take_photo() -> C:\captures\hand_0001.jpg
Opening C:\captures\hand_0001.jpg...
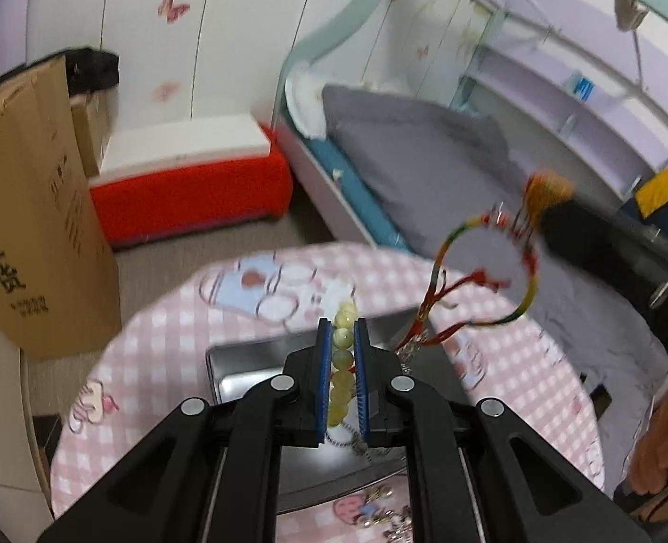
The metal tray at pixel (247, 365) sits 15.5 centimeters from the camera.
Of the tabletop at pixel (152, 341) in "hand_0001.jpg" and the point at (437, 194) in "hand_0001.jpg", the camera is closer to the tabletop at pixel (152, 341) in "hand_0001.jpg".
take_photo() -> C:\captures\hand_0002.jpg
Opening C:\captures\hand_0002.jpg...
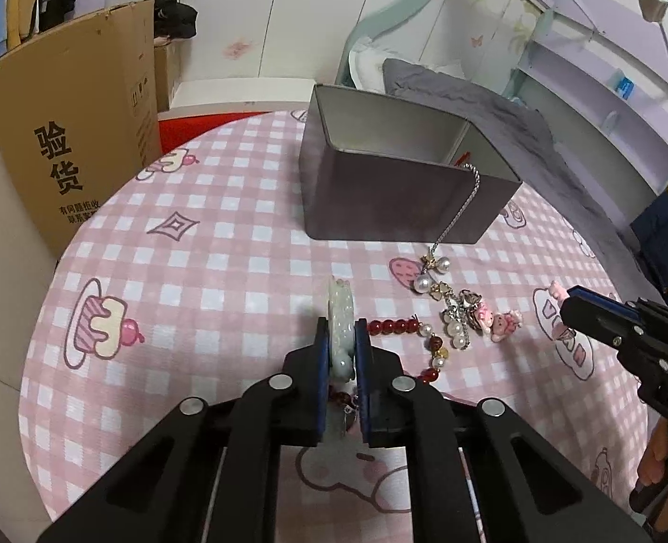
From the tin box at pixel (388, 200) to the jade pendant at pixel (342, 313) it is 7.6 centimeters.
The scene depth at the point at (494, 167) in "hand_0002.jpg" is 19.1 centimeters.
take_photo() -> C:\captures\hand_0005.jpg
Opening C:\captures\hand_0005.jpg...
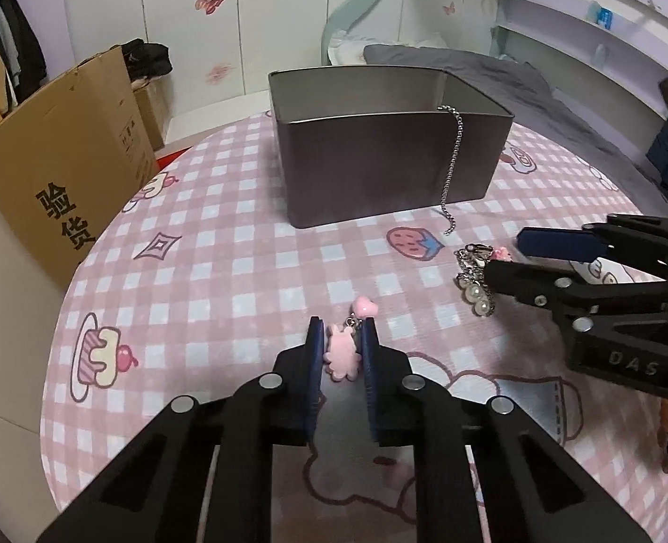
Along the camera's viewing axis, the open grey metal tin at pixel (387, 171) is 14.7 centimeters out.
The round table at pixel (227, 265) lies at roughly 15.0 centimeters from the camera.
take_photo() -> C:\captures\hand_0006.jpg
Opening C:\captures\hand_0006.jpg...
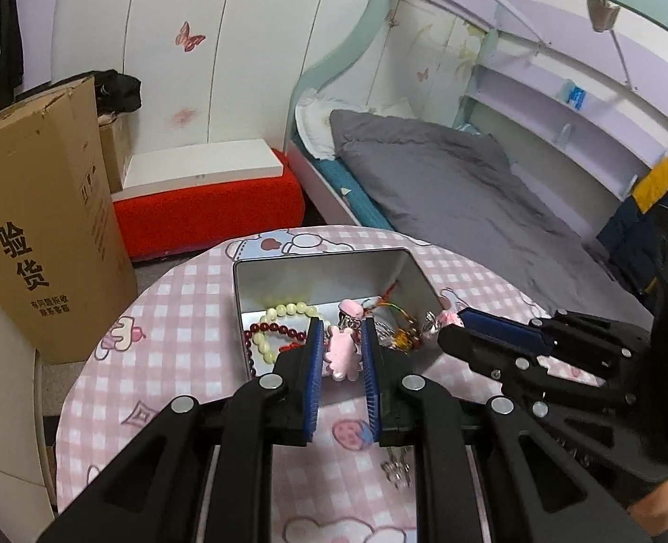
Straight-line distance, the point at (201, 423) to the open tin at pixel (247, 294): 15.6 centimeters.
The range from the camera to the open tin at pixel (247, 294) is 21.9 centimeters.
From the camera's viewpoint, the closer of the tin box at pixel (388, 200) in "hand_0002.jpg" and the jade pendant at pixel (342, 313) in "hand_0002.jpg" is the jade pendant.
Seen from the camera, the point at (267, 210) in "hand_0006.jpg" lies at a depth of 112.3 centimeters.
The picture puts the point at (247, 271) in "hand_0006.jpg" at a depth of 20.0 centimeters.
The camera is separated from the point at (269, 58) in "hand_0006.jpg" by 96.3 centimeters.
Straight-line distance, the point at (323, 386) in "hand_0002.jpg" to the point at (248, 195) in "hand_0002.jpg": 14.9 centimeters.
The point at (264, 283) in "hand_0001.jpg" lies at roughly 24.6 centimeters from the camera.
